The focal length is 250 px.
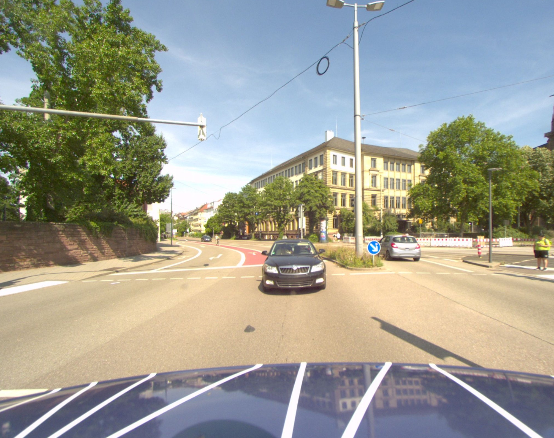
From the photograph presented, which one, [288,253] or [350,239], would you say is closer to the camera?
[288,253]

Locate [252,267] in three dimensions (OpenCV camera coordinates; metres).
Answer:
(-1.25, 2.63, 13.47)

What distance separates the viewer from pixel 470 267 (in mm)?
11136

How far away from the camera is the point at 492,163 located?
34307 mm

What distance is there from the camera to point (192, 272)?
42.1ft

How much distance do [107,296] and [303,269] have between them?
6245 millimetres

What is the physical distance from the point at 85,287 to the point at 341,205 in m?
48.1

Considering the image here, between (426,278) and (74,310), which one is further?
(426,278)

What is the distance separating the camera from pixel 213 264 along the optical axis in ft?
52.1

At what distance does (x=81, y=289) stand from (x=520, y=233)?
55952mm

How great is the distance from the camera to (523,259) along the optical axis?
46.4 feet

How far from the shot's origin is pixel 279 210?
205ft

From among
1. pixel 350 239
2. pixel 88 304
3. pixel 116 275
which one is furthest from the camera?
pixel 350 239

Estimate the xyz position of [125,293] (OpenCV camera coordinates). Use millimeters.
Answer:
(-4777, 2409, 8461)

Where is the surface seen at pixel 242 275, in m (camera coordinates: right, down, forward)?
(-1.44, 2.47, 11.04)

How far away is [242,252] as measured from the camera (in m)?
24.7

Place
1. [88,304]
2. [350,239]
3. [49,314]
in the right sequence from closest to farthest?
[49,314], [88,304], [350,239]

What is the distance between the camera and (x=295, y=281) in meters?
6.55

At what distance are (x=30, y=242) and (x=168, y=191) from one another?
19.9m

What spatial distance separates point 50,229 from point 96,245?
307cm

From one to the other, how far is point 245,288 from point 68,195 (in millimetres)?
13681

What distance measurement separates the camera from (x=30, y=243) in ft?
45.1

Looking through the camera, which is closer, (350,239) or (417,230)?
(350,239)
